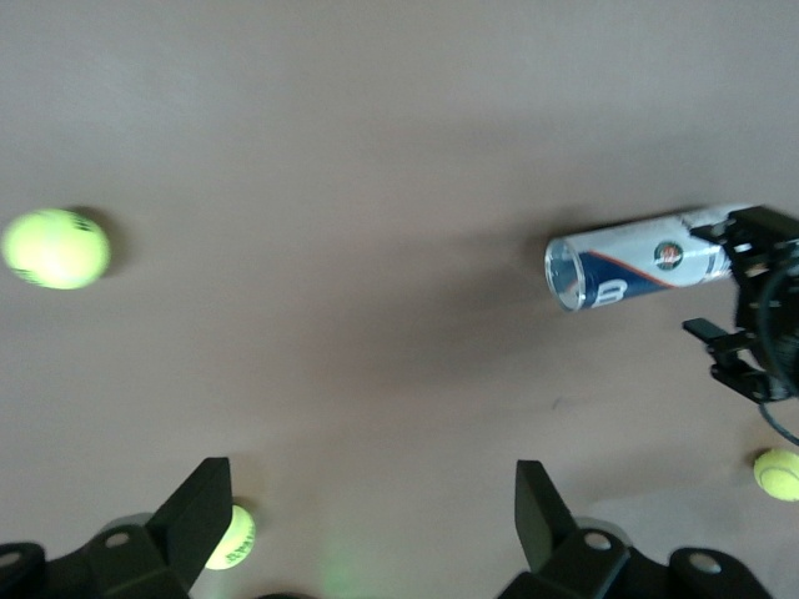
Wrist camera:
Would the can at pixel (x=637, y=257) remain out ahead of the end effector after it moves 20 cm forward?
yep
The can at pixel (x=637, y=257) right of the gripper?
yep
